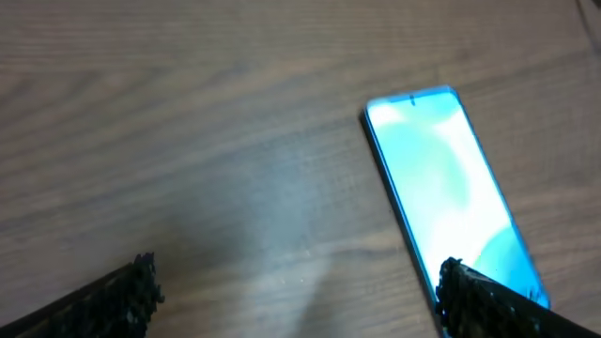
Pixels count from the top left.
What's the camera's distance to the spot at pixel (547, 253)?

207 millimetres

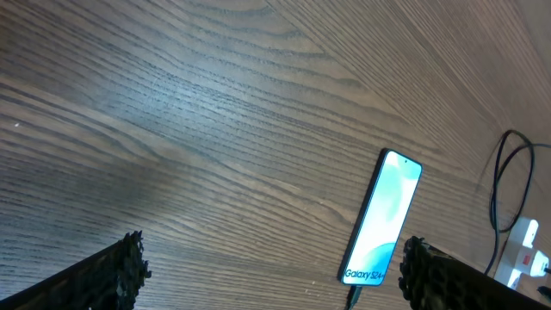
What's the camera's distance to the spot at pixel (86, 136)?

167 millimetres

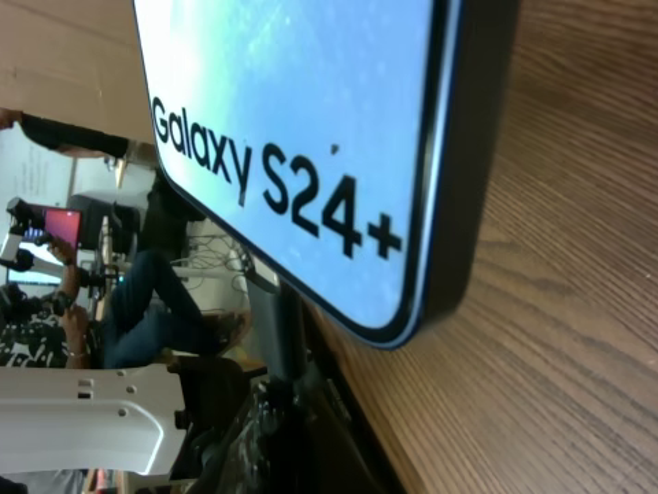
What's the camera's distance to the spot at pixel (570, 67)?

283 millimetres

